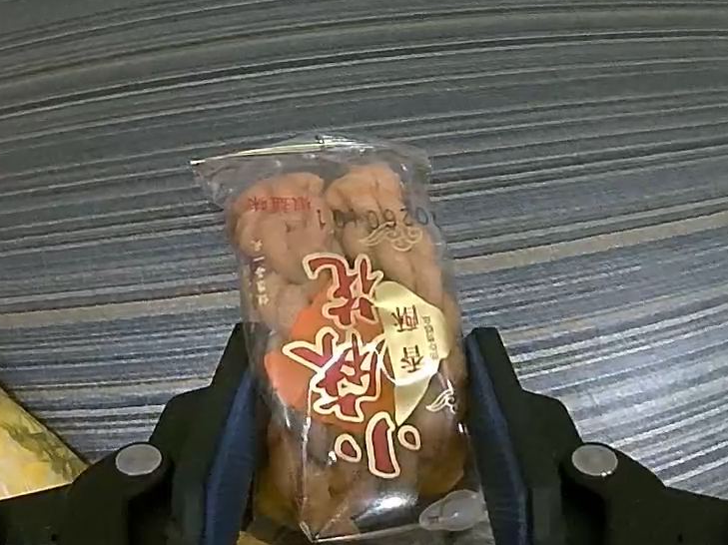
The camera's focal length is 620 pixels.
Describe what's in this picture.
A black two-fingered gripper is around a clear plastic packet of brown twisted snacks with Chinese writing on it, in front of a blue-grey striped surface.
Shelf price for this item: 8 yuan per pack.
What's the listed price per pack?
It's listed at 8 yuan per pack.
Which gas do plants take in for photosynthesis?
Plants take in carbon dioxide.
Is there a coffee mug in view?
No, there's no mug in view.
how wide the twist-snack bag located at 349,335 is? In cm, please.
3.8 cm
